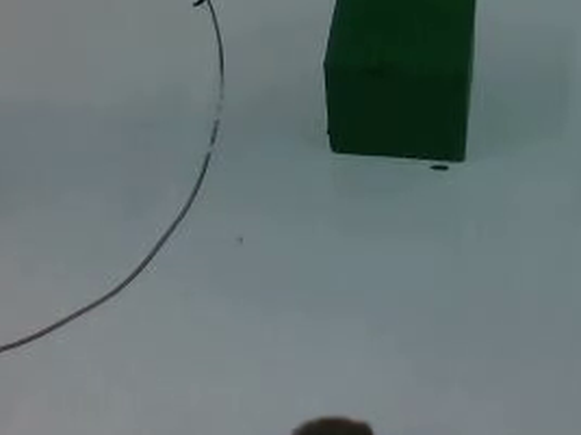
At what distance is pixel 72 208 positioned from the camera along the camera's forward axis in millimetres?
487

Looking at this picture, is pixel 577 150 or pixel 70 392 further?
pixel 577 150

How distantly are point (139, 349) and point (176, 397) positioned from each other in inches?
0.92

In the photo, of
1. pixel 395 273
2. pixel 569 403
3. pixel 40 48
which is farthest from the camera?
pixel 40 48

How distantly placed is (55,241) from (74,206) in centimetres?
1.6

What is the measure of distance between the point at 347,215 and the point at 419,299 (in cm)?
4.5

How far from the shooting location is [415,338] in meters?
0.438

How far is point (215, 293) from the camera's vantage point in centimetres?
45.8

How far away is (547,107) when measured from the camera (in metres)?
0.498

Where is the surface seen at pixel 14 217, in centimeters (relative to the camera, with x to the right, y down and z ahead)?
(-9.8, 0.0, 48.7)

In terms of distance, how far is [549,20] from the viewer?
52.7cm

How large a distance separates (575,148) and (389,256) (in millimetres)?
85

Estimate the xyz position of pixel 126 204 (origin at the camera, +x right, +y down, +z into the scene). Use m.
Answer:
(-0.059, -0.005, 0.486)

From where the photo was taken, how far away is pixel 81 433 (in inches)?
16.89

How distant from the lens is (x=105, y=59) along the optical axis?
0.534m

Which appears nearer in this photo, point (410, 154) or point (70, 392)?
point (70, 392)

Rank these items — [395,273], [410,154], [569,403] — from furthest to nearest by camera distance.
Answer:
[410,154] > [395,273] > [569,403]

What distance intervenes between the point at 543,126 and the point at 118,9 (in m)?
0.184

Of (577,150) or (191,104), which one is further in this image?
(191,104)

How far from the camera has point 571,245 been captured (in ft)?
1.495

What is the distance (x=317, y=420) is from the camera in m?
0.422

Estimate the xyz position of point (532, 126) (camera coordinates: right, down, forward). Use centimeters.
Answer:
(9.1, -3.4, 49.2)
